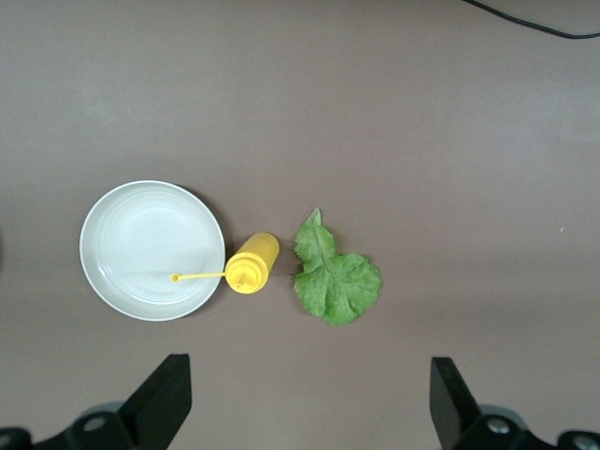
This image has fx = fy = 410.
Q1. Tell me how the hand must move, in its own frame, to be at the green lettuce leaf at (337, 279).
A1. right by 0.9 centimeters, down by 7.7 centimeters, forward by 41.8 centimeters

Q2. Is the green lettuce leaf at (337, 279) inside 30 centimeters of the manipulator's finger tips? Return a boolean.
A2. false

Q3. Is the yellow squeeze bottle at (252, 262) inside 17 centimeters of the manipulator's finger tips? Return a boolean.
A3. false

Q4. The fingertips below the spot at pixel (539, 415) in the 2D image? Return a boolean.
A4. false

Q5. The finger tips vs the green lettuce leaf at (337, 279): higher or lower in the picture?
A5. lower

